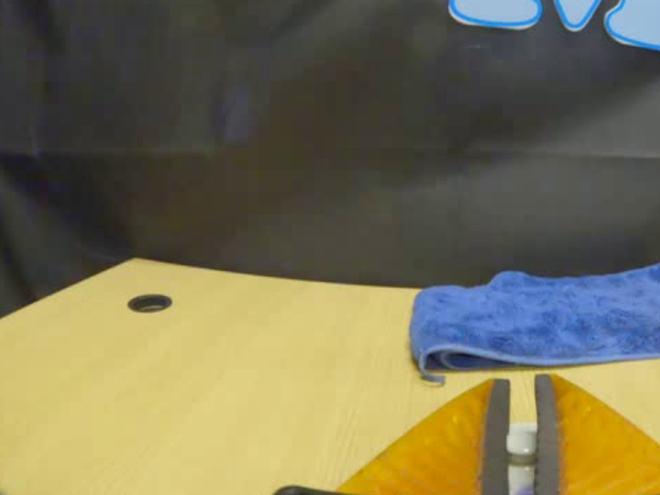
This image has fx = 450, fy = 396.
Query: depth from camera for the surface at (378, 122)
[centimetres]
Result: 54.1
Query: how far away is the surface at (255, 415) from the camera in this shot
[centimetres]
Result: 33.5
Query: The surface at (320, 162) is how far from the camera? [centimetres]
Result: 57.5
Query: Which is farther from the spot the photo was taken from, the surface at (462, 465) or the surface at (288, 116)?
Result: surface at (288, 116)
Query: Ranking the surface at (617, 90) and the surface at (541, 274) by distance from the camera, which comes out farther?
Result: surface at (541, 274)
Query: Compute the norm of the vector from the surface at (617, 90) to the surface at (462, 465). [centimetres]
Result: 57.1
